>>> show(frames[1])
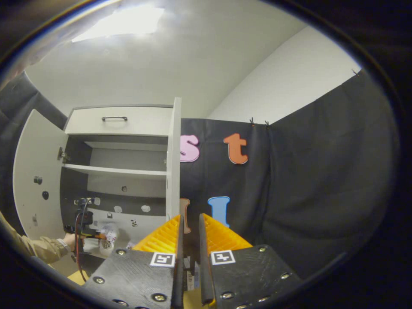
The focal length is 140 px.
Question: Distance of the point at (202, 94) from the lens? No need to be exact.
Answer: 2.2 m.

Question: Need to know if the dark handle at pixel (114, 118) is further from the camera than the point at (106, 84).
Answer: No.

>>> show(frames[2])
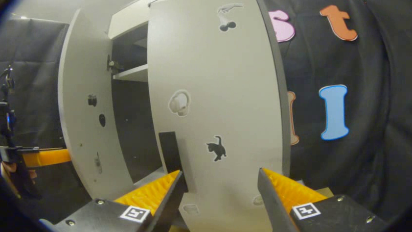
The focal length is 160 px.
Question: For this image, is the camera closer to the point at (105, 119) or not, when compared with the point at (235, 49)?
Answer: No.

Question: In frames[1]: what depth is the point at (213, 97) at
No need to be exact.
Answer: 2.3 m.

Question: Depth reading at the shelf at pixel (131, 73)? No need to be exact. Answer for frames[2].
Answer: 0.4 m.

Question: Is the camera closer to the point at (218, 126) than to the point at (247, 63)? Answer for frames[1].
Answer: Yes.

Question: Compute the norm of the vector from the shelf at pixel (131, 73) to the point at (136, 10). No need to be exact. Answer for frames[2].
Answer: 0.3 m.

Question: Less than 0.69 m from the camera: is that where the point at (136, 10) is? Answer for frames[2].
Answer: Yes.

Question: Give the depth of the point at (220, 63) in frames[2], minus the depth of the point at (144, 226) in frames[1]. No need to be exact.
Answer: -0.3 m.

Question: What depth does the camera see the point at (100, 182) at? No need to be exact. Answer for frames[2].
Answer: 0.4 m.

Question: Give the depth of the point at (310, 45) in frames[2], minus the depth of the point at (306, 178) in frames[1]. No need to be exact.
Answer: -0.2 m.

